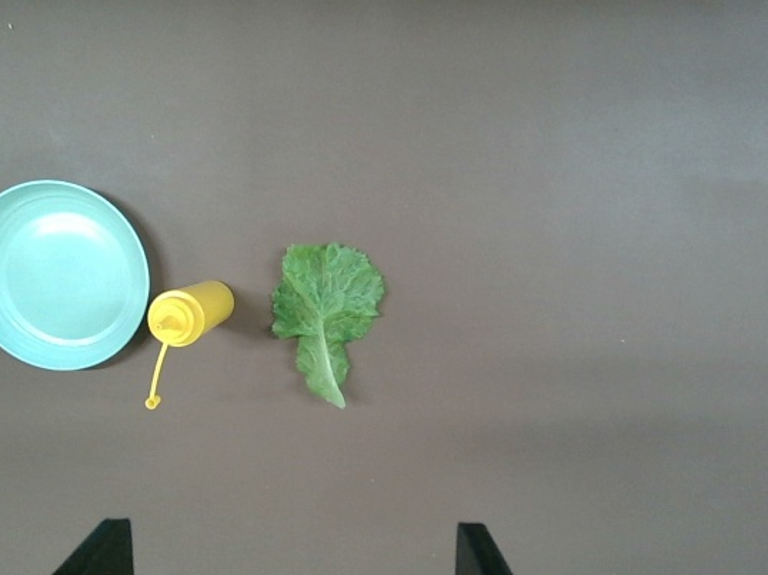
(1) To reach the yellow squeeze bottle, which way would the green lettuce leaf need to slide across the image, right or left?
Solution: Left
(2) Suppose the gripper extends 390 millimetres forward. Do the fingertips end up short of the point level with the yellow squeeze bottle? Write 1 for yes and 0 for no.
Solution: 0
